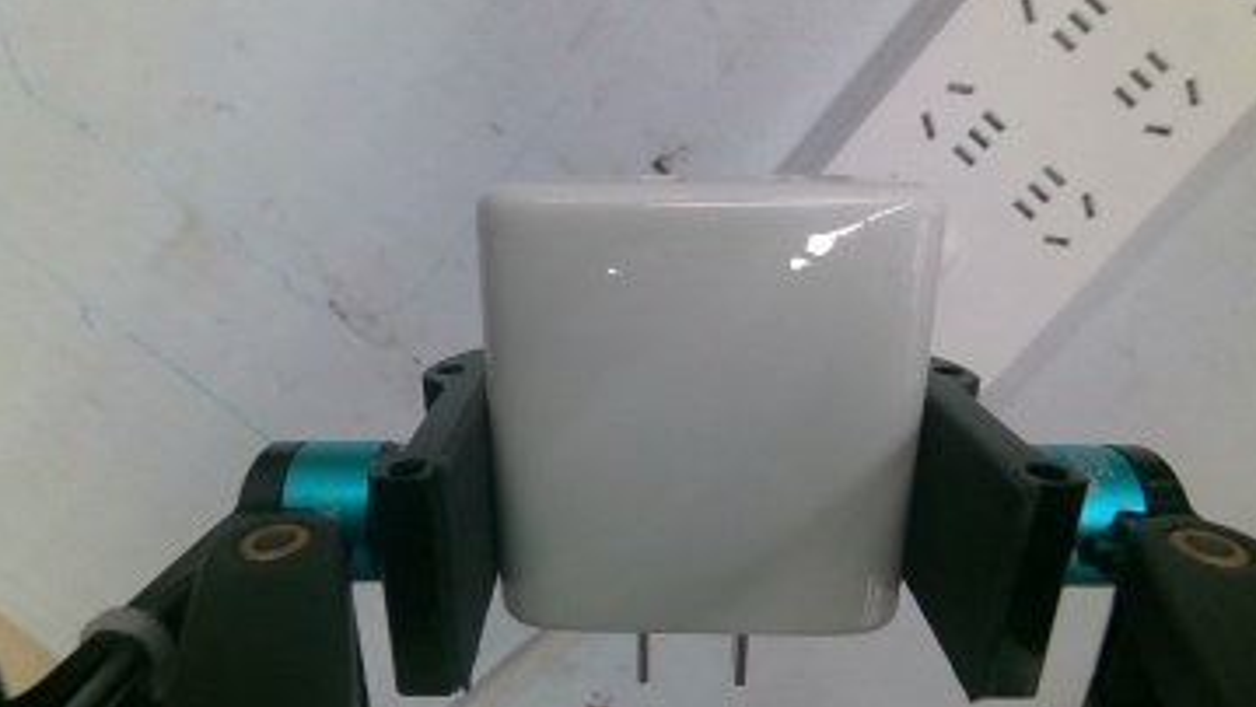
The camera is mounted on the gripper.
The real-world width of the glossy white square plug adapter is close to 2.0in.
